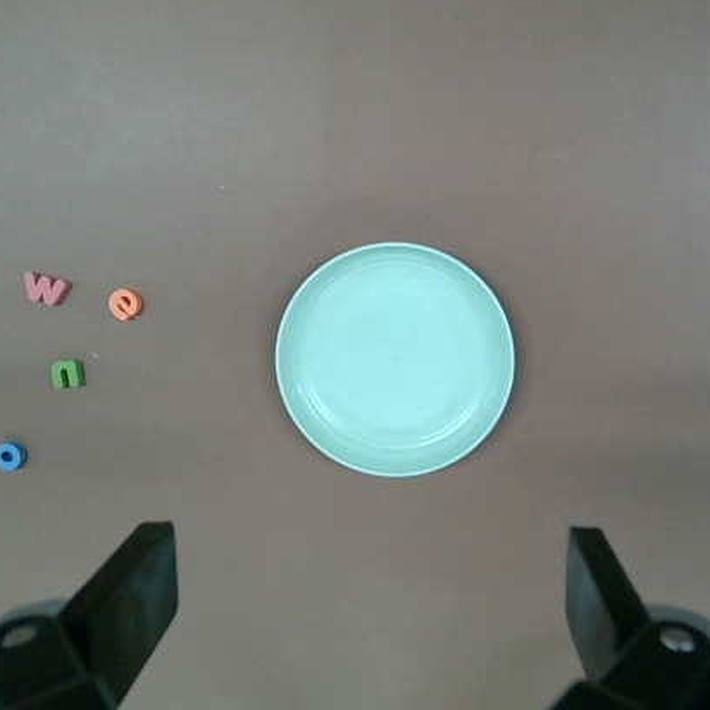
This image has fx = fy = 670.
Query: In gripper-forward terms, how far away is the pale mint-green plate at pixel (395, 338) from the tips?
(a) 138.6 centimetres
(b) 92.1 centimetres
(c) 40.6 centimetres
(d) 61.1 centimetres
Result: (c)
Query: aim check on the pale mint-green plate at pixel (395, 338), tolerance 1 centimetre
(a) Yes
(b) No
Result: (b)
